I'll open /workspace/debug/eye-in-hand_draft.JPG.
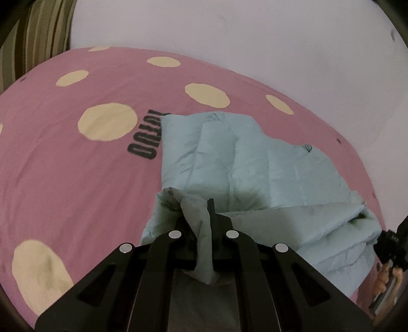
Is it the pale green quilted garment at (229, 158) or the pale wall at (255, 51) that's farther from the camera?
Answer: the pale wall
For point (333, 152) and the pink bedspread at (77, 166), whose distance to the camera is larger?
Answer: point (333, 152)
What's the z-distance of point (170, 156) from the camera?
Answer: 176 mm
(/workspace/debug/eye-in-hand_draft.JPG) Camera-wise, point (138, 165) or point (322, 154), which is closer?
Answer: point (138, 165)
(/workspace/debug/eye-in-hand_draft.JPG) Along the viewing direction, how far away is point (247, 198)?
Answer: 169 mm
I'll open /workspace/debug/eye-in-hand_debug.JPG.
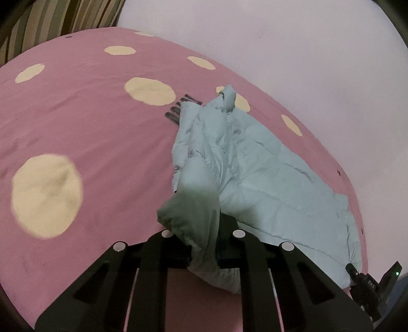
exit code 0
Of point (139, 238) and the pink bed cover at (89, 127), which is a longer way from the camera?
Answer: the pink bed cover at (89, 127)
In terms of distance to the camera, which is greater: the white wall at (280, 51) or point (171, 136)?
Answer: the white wall at (280, 51)
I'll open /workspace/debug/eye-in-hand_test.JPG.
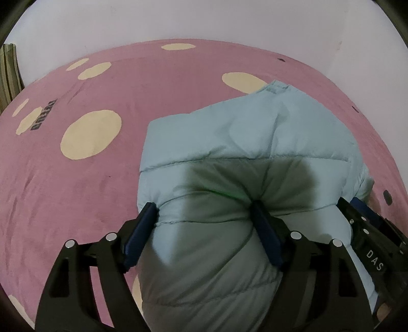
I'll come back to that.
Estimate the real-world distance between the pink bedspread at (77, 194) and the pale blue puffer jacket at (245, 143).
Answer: 160 mm
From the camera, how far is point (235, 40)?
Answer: 485 mm
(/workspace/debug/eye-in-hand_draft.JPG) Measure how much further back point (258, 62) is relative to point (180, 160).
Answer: 318 mm
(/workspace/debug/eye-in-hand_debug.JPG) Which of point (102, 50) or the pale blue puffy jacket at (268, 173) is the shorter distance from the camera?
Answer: the pale blue puffy jacket at (268, 173)
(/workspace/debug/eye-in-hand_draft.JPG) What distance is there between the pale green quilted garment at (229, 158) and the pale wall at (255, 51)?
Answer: 526 mm
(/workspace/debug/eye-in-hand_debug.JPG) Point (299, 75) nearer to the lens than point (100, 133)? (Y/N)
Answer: N
